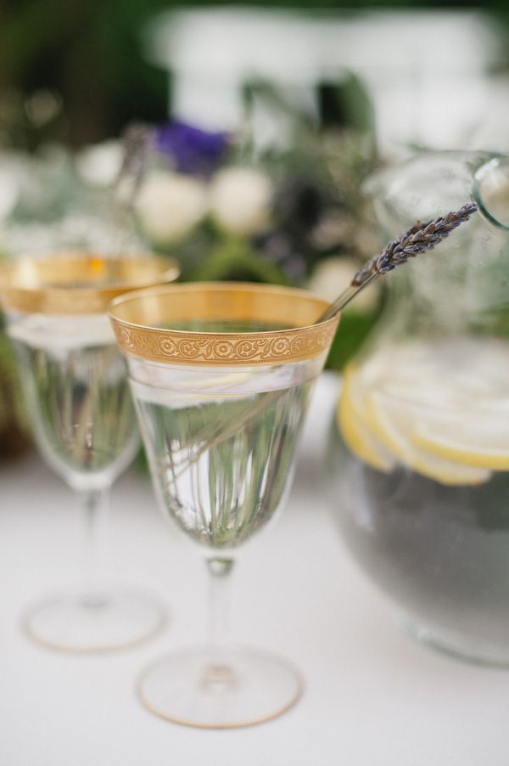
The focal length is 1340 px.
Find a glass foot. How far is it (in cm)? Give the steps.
Location: (220, 687)
Opposite edges: (137, 689), (301, 687)
Size in the image = sqrt((301 - 137)^2 + (689 - 687)^2) = 164 px
Real size: about 6.7 cm
Depth = focal length * real size / size in the image = 1340 * 6.7 / 164 = 54.7 cm
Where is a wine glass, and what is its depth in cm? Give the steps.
Location: (220, 459)
Opposite edges: (220, 283), (220, 724)
Size in the image = 724 - 283 = 441 px
Real size: about 16.8 cm
Depth = focal length * real size / size in the image = 1340 * 16.8 / 441 = 51.0 cm
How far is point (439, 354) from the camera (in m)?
0.589
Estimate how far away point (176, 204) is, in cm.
77.0
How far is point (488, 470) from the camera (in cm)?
51.1
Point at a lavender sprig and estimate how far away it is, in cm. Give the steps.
Location: (400, 253)
Opposite edges: (317, 319), (473, 202)
Size in the image = sqrt((473 - 317)^2 + (319 - 202)^2) = 195 px
Real size: about 6.9 cm
Depth = focal length * real size / size in the image = 1340 * 6.9 / 195 = 47.4 cm
